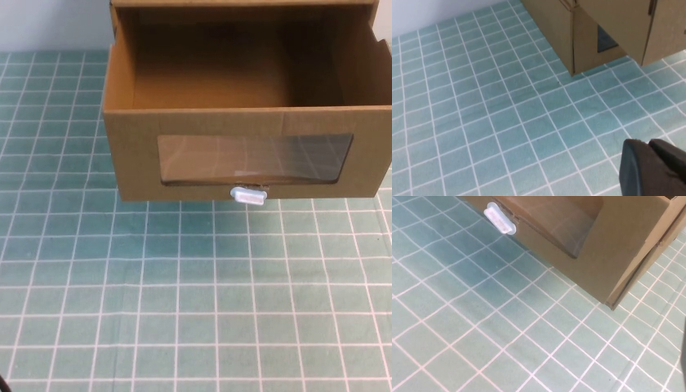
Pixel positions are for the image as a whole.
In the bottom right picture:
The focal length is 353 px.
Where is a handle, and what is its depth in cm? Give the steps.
Location: (500, 220)
Opposite edges: (487, 205), (513, 234)
Span in the image = sqrt((513 - 487)^2 + (234 - 205)^2) = 39 px
Physical span: about 3.8 cm
Distance = focal length * physical span / span in the image = 353 * 3.8 / 39 = 34.4 cm
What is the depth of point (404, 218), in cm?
53.5
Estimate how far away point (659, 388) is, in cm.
47.7
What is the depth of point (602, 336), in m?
0.506
